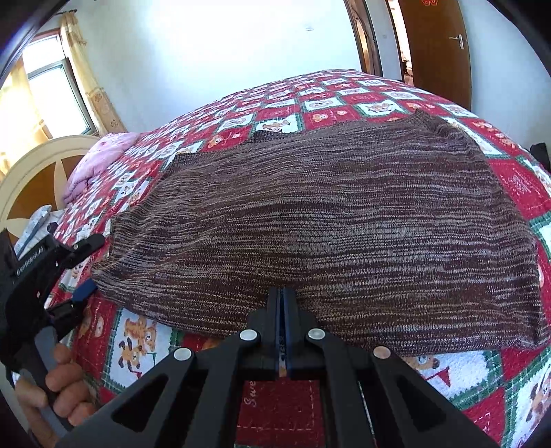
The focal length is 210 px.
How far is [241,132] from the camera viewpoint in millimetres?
352

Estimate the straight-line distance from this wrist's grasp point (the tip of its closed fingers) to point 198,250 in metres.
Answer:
0.067

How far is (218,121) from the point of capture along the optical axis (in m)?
0.472

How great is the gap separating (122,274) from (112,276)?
1.4cm

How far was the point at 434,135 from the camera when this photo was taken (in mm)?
151

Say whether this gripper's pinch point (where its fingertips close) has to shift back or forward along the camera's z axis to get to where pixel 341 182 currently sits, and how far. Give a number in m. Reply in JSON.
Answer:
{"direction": "forward", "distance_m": 0.027}

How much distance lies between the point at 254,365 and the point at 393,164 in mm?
176

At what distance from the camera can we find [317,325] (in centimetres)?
8.3

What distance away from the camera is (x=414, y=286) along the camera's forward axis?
0.094 m

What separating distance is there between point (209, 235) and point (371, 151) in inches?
6.35

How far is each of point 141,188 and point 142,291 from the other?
289 mm

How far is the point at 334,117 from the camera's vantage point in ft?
0.983

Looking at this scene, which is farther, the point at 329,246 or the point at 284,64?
the point at 284,64

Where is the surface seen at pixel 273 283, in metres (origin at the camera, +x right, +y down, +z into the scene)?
(-0.002, 0.026, 0.119)

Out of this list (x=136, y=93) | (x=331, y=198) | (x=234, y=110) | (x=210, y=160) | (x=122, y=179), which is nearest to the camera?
(x=331, y=198)

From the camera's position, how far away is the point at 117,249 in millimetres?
182

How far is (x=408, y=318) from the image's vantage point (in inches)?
3.29

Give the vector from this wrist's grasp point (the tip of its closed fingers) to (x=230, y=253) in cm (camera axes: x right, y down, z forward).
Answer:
(-3.2, -2.6, 0.8)

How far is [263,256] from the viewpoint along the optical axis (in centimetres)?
13.0

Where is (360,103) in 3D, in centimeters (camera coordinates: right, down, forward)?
(15.8, -25.6, 32.4)

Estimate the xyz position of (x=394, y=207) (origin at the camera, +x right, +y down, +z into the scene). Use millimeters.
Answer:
(80, -20, 129)

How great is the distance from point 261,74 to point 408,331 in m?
2.218

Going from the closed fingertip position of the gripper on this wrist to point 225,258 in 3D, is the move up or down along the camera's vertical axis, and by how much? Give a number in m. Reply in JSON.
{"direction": "up", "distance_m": 0.022}

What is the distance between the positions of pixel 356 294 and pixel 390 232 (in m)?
0.047

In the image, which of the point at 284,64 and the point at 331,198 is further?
the point at 284,64

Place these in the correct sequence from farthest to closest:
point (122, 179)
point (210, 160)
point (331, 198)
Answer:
point (122, 179) > point (210, 160) > point (331, 198)

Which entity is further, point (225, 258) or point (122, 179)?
point (122, 179)
